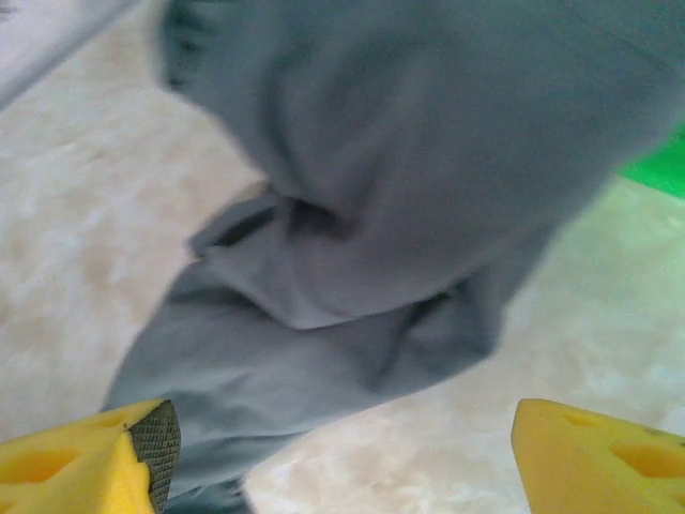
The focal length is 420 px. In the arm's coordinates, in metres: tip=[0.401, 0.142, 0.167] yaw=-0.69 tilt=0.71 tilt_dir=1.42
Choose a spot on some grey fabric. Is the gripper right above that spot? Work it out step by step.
Grey fabric: pixel (255, 336)
Where the gripper would land: (443, 367)
Error right in the picture ≈ -0.097 m
Error up in the picture ≈ 0.014 m
Picture right, in the arm's axes = (cos(yaw), sin(yaw)) = (cos(-0.69), sin(-0.69)) = (0.771, -0.637)
Picture up, in the arm's axes = (-sin(yaw), cos(yaw)) = (0.637, 0.771)
Move = error right · picture right + error up · picture up = -0.097 · (0.771, -0.637) + 0.014 · (0.637, 0.771) = (-0.066, 0.073) m
New position = tip + move = (0.401, 0.142) + (-0.066, 0.073) = (0.335, 0.215) m
Length of the move = √((-0.066)² + 0.073²) = 0.098 m
Lined up (within 0.02 m)? 0.098 ≥ 0.02, so no
